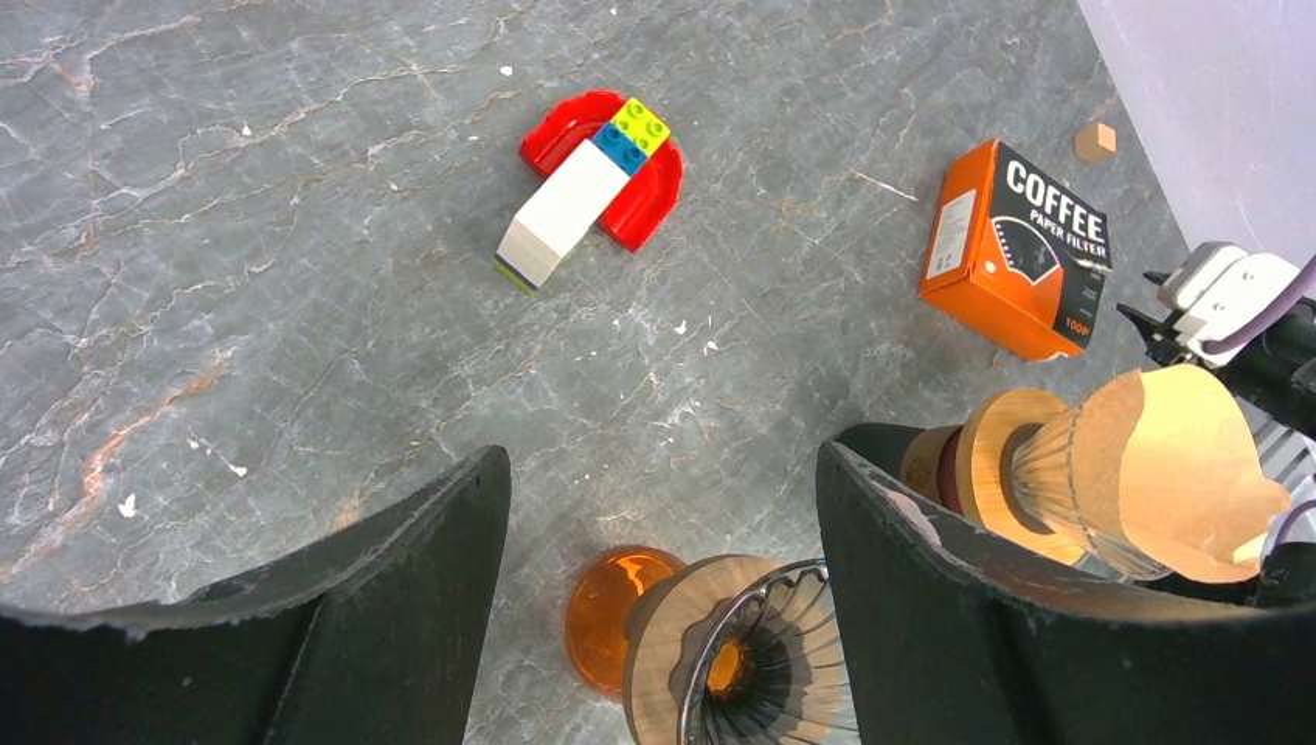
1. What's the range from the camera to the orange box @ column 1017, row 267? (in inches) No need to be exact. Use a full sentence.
Measured from the camera, the orange box @ column 1017, row 267 is 20 inches away.
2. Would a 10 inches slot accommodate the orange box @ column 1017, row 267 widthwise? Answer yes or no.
Yes.
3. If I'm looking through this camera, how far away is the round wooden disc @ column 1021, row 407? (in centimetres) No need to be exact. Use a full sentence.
The round wooden disc @ column 1021, row 407 lies at roughly 37 centimetres from the camera.
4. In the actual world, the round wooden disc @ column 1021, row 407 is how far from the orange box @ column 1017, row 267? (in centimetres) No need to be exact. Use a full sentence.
The real-world distance between the round wooden disc @ column 1021, row 407 and the orange box @ column 1017, row 267 is approximately 19 centimetres.
